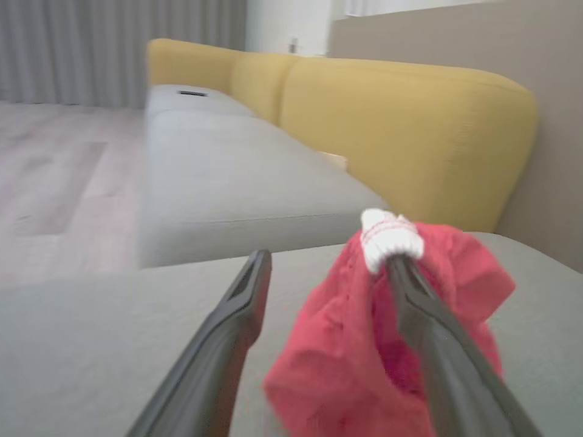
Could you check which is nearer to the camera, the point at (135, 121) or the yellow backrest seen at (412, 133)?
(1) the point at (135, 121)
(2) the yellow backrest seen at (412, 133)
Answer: (2) the yellow backrest seen at (412, 133)
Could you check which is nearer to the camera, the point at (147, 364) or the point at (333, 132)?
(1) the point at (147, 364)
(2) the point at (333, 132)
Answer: (1) the point at (147, 364)
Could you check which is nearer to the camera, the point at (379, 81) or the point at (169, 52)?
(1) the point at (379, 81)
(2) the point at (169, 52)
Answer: (1) the point at (379, 81)
